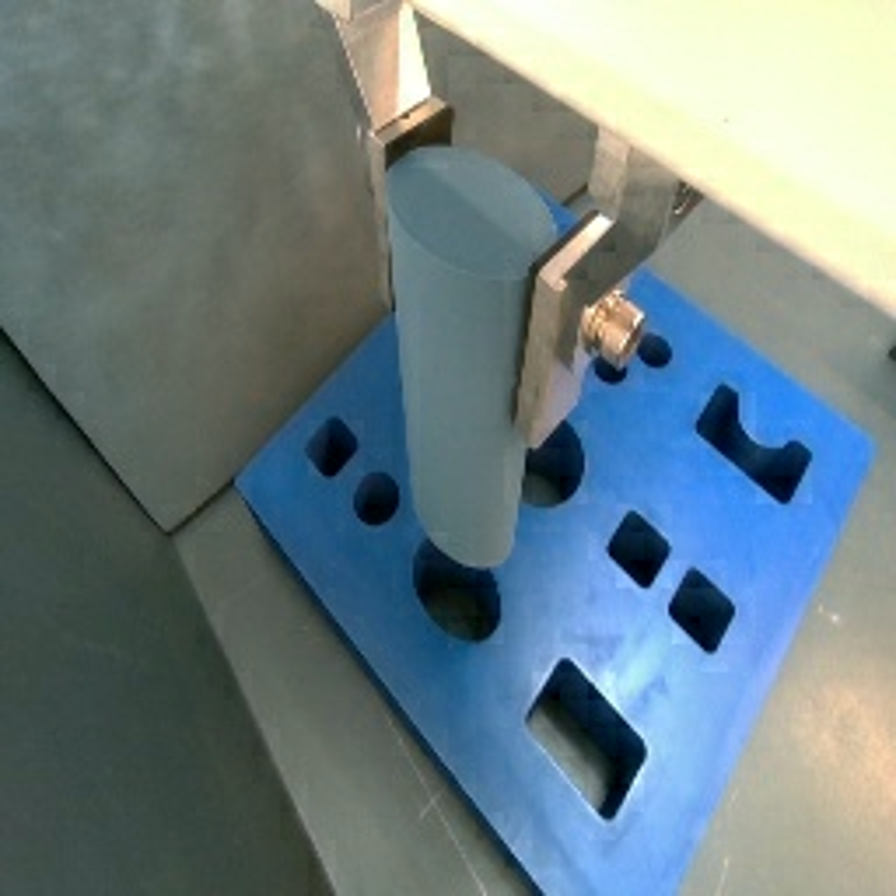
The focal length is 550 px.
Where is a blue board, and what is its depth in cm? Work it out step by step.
Location: (635, 631)
Endpoints: (415, 725), (762, 359)
Size in the image = √((762 − 415)² + (725 − 359)²) = 504 px
True size ≈ 23.0 cm
Depth = focal length × true size / size in the image = 550 × 23.0 / 504 = 25.1 cm
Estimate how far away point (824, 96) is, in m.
0.06
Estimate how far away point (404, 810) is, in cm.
25.7
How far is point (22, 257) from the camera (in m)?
0.27
